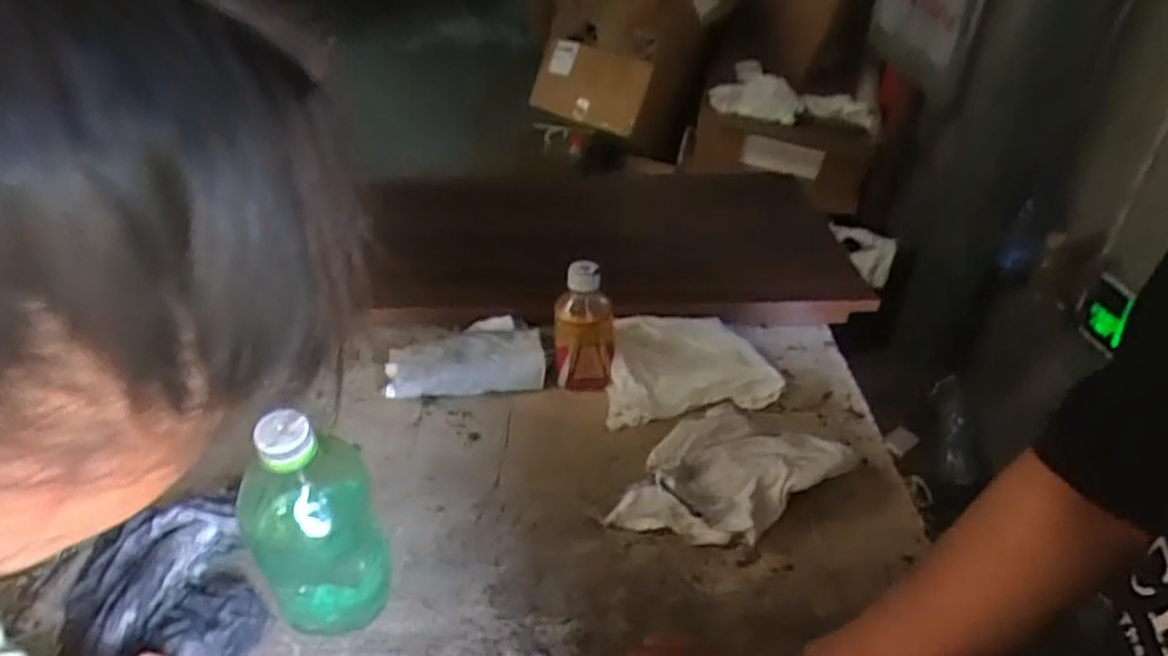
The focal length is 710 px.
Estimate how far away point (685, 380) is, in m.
0.73
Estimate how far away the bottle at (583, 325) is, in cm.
70.6
